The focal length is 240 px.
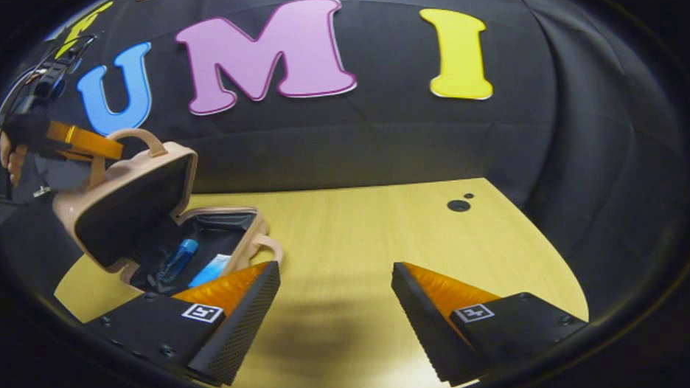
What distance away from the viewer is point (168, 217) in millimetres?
409

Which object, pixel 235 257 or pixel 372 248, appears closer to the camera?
pixel 235 257

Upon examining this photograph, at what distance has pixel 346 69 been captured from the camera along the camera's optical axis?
1.329 ft

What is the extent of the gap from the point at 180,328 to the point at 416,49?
55.0 cm

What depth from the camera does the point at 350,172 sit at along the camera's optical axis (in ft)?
1.878

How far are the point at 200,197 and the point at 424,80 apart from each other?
70.2 cm

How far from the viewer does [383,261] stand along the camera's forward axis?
1.267ft

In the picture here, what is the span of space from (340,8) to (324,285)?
584mm

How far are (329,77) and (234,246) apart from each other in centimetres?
43.2

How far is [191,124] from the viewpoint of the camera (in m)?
0.447

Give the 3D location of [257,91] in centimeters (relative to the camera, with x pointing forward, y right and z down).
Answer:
(41.8, -18.0, -24.0)

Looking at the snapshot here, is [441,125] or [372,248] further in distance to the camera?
[441,125]

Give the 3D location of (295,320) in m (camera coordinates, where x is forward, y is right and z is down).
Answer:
(0.290, -0.067, 0.211)

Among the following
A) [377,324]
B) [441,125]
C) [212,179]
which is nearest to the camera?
[377,324]

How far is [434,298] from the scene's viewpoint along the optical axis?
4.01 inches

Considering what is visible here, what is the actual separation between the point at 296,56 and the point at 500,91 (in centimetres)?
48.5

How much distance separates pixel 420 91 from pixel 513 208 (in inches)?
14.79

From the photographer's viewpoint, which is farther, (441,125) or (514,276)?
(441,125)

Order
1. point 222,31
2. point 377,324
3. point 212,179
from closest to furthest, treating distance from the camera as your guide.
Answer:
point 377,324, point 222,31, point 212,179

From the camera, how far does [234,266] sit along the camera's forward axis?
326mm

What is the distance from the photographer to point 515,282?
28.3cm

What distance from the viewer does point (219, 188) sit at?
592mm

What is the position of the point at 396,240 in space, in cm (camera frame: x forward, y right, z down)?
(42.7, 9.9, 10.1)
